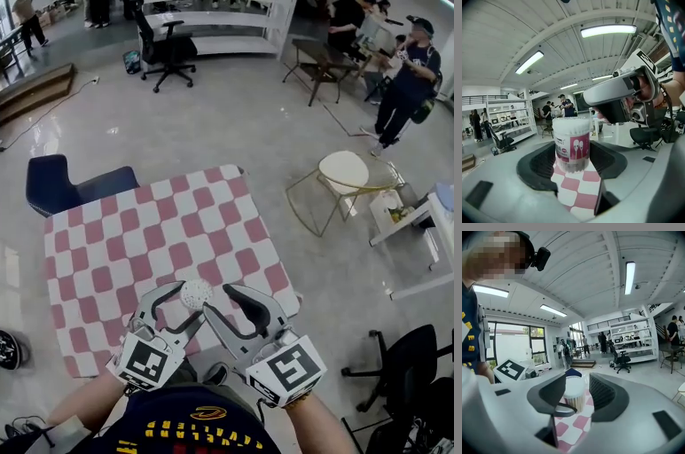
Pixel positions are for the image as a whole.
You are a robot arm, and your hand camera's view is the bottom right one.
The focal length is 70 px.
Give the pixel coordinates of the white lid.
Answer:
(574, 388)

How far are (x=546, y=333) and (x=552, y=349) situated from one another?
44.81 inches

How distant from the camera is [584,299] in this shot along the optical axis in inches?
84.61

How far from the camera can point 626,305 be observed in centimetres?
242.5

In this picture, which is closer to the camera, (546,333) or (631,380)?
(631,380)

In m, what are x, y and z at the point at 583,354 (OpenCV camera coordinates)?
(0.800, 0.946, 5.073)

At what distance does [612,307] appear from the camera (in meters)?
2.854

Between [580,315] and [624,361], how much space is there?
296.8 cm

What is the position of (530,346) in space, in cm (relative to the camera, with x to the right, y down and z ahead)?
(-225.3, 24.9, 312.8)

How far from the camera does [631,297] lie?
192.1cm

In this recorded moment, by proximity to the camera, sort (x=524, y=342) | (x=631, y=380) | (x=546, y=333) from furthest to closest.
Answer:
(x=546, y=333), (x=524, y=342), (x=631, y=380)

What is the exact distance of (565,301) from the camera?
2253 mm

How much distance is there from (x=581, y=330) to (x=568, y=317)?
2.374 metres

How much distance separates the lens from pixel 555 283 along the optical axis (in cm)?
139.6

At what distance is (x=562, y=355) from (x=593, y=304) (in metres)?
2.815

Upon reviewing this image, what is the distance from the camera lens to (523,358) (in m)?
2.760

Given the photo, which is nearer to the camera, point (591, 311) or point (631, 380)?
point (631, 380)

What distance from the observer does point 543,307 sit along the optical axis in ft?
6.118
